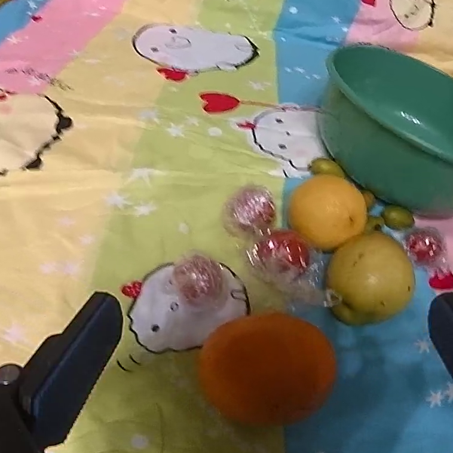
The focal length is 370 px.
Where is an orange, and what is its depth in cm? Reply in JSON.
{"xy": [266, 368], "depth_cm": 14.2}
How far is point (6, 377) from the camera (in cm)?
5.7
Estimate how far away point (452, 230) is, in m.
0.307
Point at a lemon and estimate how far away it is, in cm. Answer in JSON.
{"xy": [326, 208], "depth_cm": 23.1}
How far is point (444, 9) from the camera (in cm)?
56.6
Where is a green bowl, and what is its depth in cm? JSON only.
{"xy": [379, 119], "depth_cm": 25.1}
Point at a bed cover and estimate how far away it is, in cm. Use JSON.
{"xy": [153, 74], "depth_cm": 37.7}
